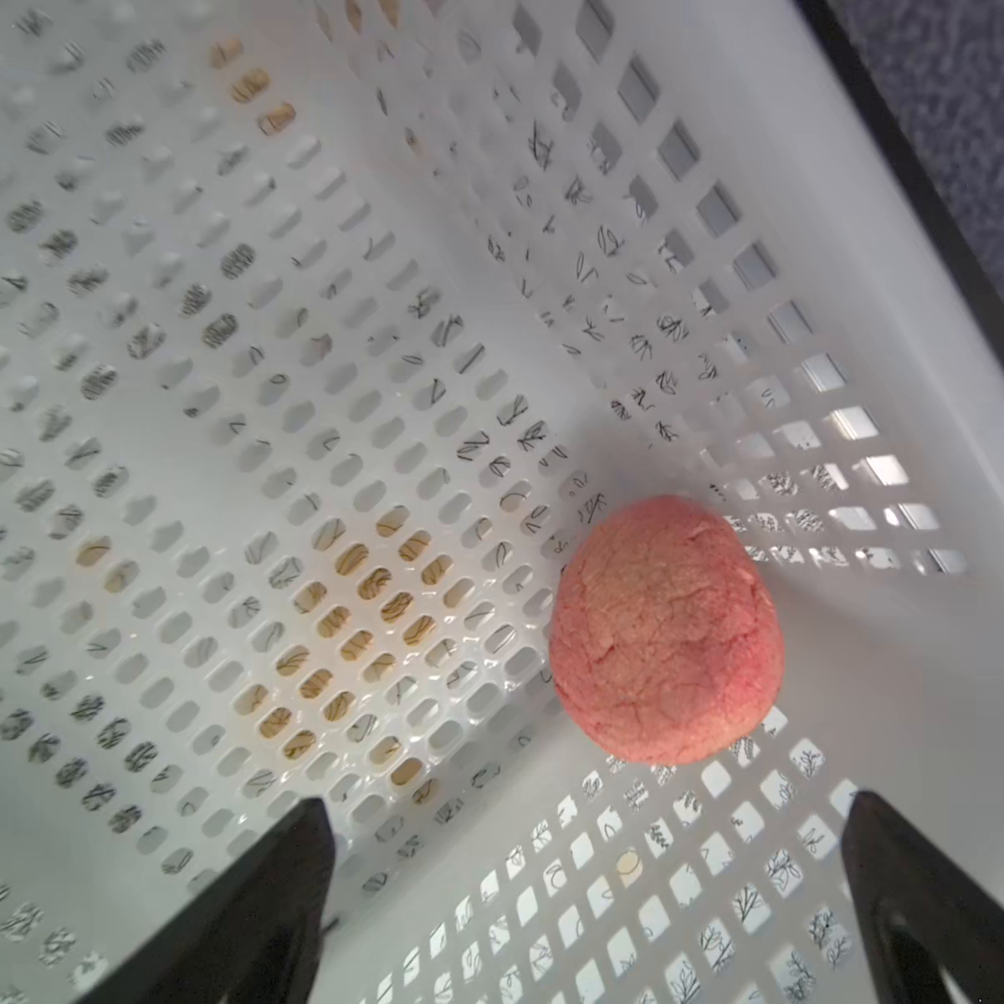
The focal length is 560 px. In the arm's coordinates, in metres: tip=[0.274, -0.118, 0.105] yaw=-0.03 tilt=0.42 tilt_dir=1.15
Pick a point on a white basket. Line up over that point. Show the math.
White basket: at (81, 478)
Where the gripper would land: (550, 693)
Error right in the image ≈ -0.129 m
Error up in the image ≈ 0.051 m
Image right, in the arm's axes = (cos(yaw), sin(yaw)) = (cos(-0.03), sin(-0.03)) = (1.000, -0.030)
Image up, in the arm's axes = (-sin(yaw), cos(yaw)) = (0.030, 1.000)
Move = error right × image right + error up × image up = -0.129 × (1.000, -0.030) + 0.051 × (0.030, 1.000) = (-0.127, 0.055) m
Target = tip + move = (0.274, -0.118) + (-0.127, 0.055) = (0.147, -0.063) m
Distance to move = √((-0.127)² + 0.055²) = 0.138 m
Already lined up (within 0.02 m)? 0.138 ≥ 0.02, so no
